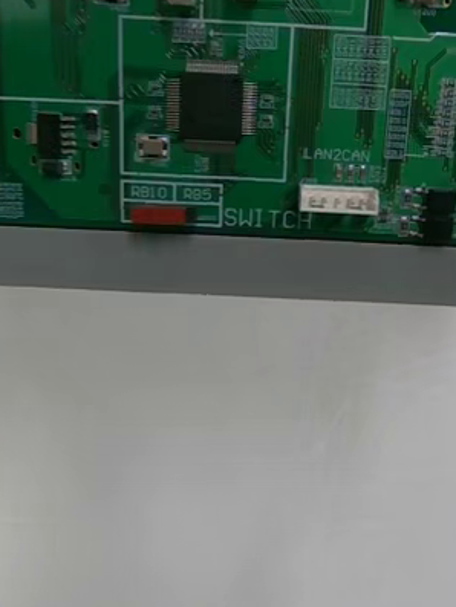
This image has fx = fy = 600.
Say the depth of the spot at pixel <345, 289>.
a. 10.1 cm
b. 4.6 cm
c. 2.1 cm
a.

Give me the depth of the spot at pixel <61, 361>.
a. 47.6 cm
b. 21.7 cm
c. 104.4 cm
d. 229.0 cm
b.

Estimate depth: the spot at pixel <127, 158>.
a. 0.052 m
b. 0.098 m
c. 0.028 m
b.

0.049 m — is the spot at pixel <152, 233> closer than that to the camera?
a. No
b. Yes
a.

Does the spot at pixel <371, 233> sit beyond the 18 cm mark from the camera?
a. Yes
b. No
b.

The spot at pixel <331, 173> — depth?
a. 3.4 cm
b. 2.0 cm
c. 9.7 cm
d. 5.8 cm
c.

